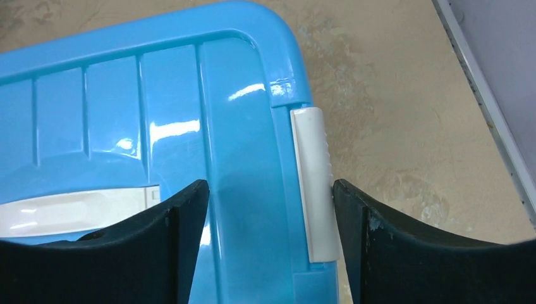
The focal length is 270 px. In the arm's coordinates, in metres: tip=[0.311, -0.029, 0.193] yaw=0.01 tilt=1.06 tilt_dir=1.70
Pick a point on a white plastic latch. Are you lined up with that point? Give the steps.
White plastic latch: pixel (315, 177)
Going straight down, the gripper lands at: (270, 184)
Gap right in the picture ≈ 0.025 m
Gap up in the picture ≈ 0.003 m
Picture right, in the arm's axes = (cos(yaw), sin(yaw)) = (cos(0.01), sin(0.01)) = (1.000, 0.010)
Picture up, in the arm's axes = (-sin(yaw), cos(yaw)) = (-0.010, 1.000)
Move = gap right * picture right + gap up * picture up = 0.025 * (1.000, 0.010) + 0.003 * (-0.010, 1.000) = (0.025, 0.003) m
Goal = tip + move = (0.311, -0.029) + (0.025, 0.003) = (0.336, -0.026) m
Length of the move = sqrt(0.025^2 + 0.003^2) = 0.025 m
Lined up (within 0.02 m)? 0.025 >= 0.02, so no
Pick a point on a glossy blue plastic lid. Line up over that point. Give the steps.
Glossy blue plastic lid: pixel (148, 101)
Going straight down, the gripper lands at: (270, 184)
Gap right in the picture ≈ -0.076 m
Gap up in the picture ≈ 0.052 m
Picture right, in the arm's axes = (cos(yaw), sin(yaw)) = (cos(0.01), sin(0.01)) = (1.000, 0.010)
Picture up, in the arm's axes = (-sin(yaw), cos(yaw)) = (-0.010, 1.000)
Move = gap right * picture right + gap up * picture up = -0.076 * (1.000, 0.010) + 0.052 * (-0.010, 1.000) = (-0.077, 0.051) m
Goal = tip + move = (0.311, -0.029) + (-0.077, 0.051) = (0.234, 0.022) m
Length of the move = sqrt((-0.077)^2 + 0.051^2) = 0.092 m
Already lined up (within 0.02 m)? 0.092 >= 0.02, so no
